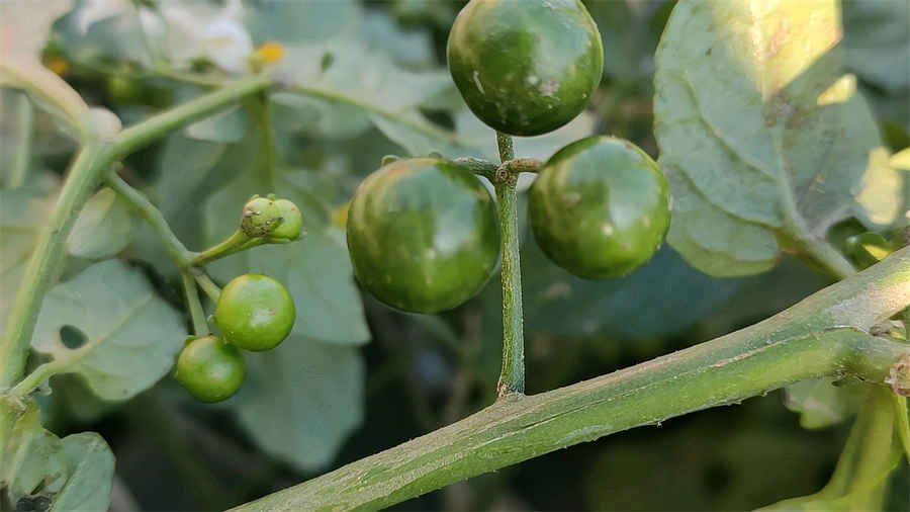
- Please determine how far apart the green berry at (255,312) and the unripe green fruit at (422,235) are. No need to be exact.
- 2 centimeters
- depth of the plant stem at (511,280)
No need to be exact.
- The plant stem at (511,280) sits about 10 centimeters away.
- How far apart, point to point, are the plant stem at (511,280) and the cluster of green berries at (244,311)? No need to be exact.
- approx 2 centimeters
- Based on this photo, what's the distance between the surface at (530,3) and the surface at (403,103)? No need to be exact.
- 5 centimeters or so.
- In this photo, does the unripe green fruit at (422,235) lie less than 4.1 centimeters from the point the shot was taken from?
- No.
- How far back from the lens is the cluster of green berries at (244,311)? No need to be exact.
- 10 centimeters, roughly.
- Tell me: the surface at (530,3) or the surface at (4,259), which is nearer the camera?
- I'd say the surface at (530,3).
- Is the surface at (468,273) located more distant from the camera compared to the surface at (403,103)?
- No.
